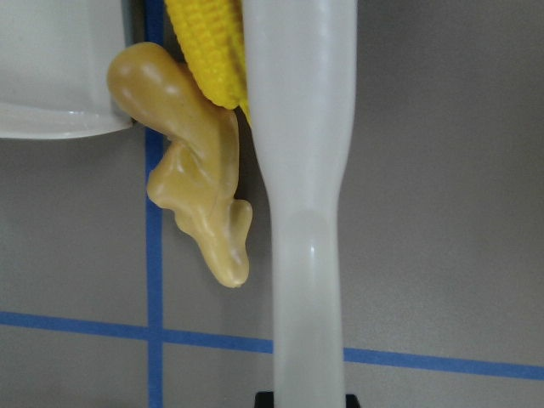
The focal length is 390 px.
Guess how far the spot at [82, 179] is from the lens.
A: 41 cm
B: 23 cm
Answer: B
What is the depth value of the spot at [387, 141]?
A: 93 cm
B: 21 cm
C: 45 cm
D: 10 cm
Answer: B
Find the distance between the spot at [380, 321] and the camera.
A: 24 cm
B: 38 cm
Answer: A
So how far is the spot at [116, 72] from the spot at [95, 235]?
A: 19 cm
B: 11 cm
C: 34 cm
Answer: B
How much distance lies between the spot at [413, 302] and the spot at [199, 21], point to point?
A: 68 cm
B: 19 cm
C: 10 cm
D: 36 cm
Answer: B
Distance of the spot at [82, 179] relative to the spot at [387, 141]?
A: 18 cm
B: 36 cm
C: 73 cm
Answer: A
